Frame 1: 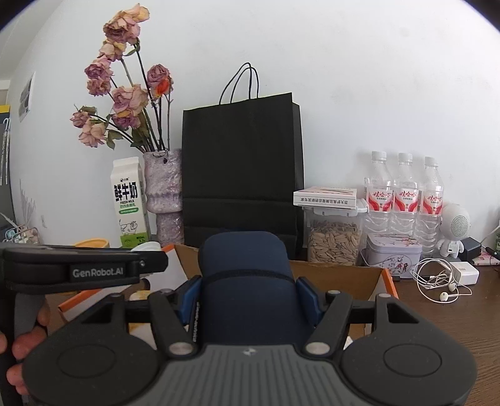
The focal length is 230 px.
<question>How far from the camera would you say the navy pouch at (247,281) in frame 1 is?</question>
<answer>The depth at the navy pouch at (247,281) in frame 1 is 115 mm.</answer>
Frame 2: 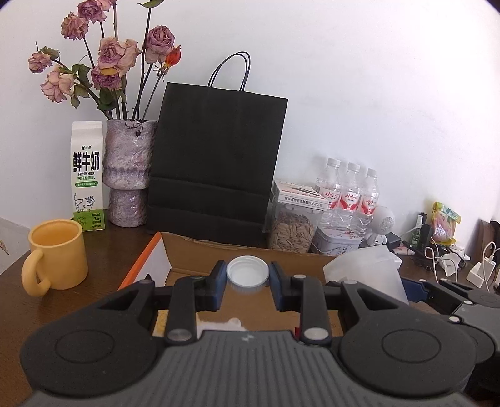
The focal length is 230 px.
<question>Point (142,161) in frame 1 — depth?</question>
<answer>Relative to the camera, point (142,161) in frame 1 sits at a depth of 642 mm.</answer>
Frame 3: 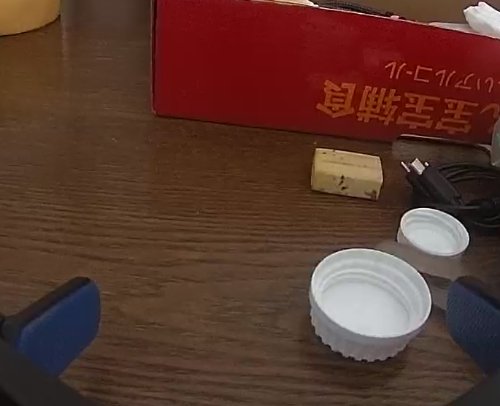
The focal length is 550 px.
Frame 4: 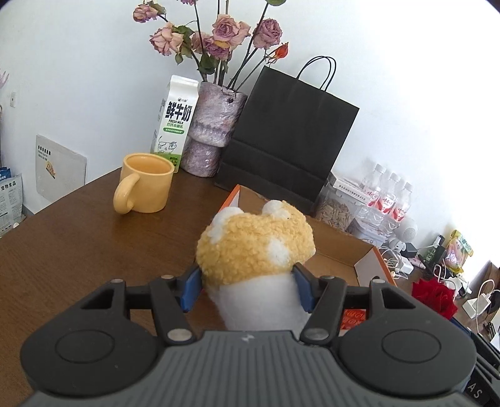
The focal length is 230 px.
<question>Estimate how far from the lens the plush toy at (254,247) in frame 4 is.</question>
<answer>The plush toy at (254,247) in frame 4 lies at roughly 128 mm from the camera.</answer>
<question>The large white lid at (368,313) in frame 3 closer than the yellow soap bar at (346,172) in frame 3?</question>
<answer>Yes.</answer>
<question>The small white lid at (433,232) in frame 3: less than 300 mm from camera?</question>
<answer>Yes.</answer>
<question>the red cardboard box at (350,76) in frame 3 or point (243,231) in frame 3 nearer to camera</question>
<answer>Measured from the camera, the closer of the red cardboard box at (350,76) in frame 3 and point (243,231) in frame 3 is point (243,231) in frame 3.</answer>
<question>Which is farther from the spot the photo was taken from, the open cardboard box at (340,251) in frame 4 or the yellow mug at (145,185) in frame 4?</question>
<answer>In terms of distance to the camera, between the open cardboard box at (340,251) in frame 4 and the yellow mug at (145,185) in frame 4 the larger belongs to the open cardboard box.</answer>
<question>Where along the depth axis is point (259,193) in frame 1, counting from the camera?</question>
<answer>The camera's distance to point (259,193) in frame 1 comes out to 432 mm.</answer>
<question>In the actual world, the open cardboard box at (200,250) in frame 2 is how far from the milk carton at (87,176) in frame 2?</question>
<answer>The vector from the open cardboard box at (200,250) in frame 2 to the milk carton at (87,176) in frame 2 has a length of 282 mm.</answer>
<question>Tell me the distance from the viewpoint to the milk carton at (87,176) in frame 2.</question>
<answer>The estimated depth of the milk carton at (87,176) in frame 2 from the camera is 387 mm.</answer>
